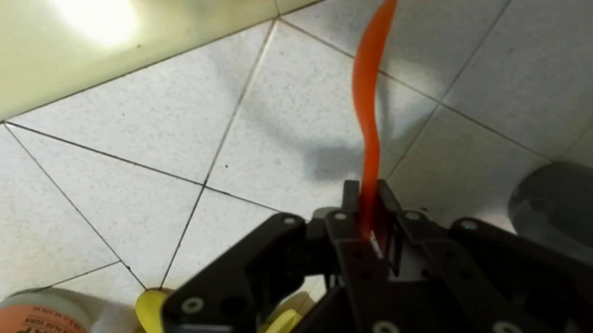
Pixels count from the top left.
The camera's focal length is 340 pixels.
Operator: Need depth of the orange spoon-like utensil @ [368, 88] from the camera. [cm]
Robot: 15.1
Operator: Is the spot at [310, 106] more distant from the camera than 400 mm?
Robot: No.
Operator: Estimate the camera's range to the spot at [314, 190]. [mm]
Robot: 224
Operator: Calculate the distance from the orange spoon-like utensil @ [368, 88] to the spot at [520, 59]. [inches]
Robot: 4.4
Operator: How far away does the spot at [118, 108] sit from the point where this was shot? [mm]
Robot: 182
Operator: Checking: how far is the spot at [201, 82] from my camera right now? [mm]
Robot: 181
